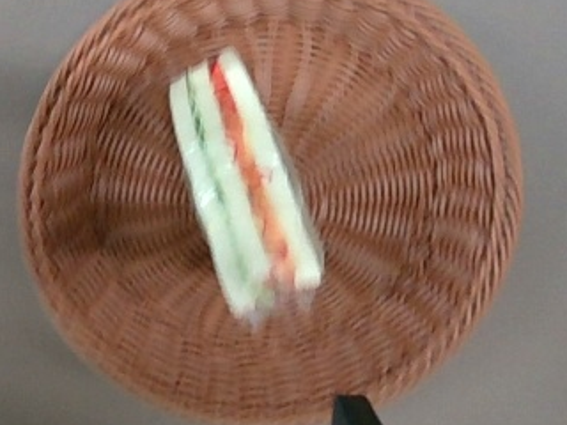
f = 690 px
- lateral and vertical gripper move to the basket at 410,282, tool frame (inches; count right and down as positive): [6.3, 2.3]
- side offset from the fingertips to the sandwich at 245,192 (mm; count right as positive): 44
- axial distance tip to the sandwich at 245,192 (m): 0.197
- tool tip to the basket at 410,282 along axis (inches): 10.9
